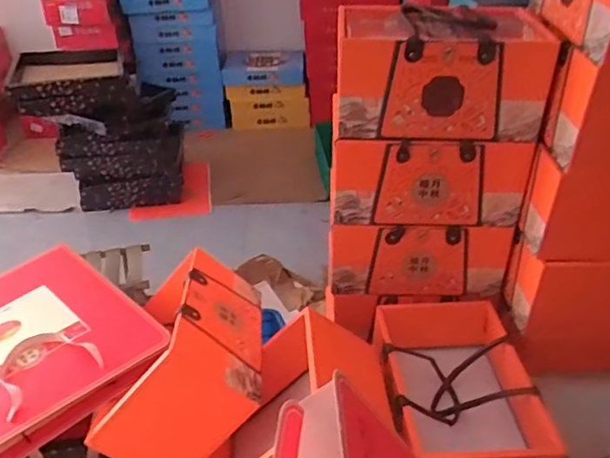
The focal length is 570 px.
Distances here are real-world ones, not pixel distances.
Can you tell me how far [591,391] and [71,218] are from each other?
2.154 metres

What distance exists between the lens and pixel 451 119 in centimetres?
96.3

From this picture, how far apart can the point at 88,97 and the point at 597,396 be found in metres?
1.969

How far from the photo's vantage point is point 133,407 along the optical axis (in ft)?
3.069

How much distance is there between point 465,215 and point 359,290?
0.277 m

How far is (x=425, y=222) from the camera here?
3.545 ft

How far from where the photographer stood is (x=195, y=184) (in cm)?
253.3

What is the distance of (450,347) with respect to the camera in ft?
4.053

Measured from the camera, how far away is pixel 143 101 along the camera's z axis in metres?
2.413

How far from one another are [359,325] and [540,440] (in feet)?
1.361

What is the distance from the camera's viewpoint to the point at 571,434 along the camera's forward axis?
1181 millimetres

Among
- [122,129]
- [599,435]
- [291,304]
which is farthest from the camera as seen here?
[122,129]

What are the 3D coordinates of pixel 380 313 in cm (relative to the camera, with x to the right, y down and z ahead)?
(15.6, 17.6, 118.3)

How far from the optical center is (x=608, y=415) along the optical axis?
3.617 feet

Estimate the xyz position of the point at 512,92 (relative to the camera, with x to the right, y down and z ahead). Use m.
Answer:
(0.382, -0.252, 1.040)

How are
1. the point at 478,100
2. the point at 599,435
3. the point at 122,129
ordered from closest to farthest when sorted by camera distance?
the point at 478,100 < the point at 599,435 < the point at 122,129

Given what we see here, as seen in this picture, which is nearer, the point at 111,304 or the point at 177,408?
the point at 177,408

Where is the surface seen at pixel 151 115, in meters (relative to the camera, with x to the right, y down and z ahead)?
(-0.660, -0.487, 2.436)

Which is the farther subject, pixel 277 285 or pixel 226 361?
pixel 277 285

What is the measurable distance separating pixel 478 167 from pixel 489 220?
0.387 feet

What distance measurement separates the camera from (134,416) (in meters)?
0.941

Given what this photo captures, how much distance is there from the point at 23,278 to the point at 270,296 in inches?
31.34

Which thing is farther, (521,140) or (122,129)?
(122,129)
